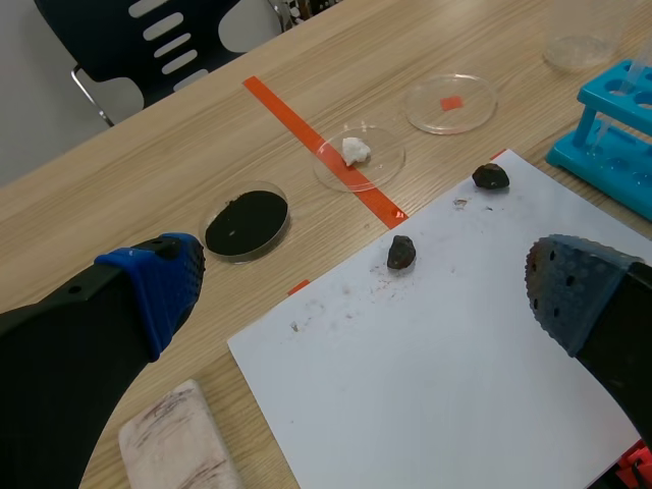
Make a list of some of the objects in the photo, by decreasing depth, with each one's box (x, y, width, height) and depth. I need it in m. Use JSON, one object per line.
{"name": "black chair", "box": [35, 0, 204, 126], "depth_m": 1.009}
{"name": "petri dish", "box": [403, 74, 94, 60], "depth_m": 0.419}
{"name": "petri dish", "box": [314, 122, 91, 71], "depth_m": 0.391}
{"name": "white chunk", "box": [342, 138, 29, 29], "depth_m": 0.387}
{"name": "petri dish", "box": [200, 181, 90, 82], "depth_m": 0.379}
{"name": "black powder", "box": [205, 191, 83, 65], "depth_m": 0.379}
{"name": "clear plastic cup", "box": [544, 0, 93, 69], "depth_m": 0.378}
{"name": "dark rock", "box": [472, 163, 37, 26], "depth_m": 0.333}
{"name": "dark rock", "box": [387, 235, 30, 35], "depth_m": 0.309}
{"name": "blue test tube rack", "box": [546, 60, 106, 160], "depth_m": 0.304}
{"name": "white paper sheet", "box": [229, 152, 423, 337], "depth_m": 0.276}

